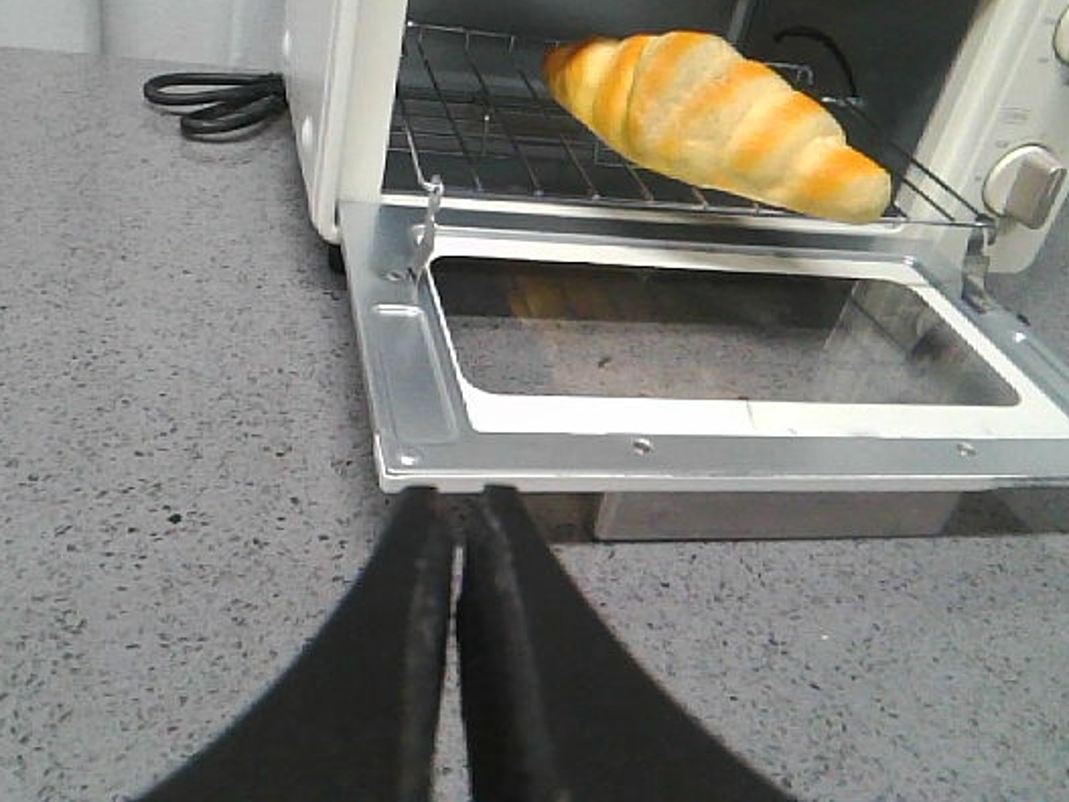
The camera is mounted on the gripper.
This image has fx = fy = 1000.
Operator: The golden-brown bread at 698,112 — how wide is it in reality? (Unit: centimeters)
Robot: Close to 5.3 cm.
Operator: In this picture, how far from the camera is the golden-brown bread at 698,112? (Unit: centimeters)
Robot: The golden-brown bread at 698,112 sits about 38.5 cm away.
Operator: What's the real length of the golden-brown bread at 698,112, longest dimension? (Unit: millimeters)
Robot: That's around 150 mm.
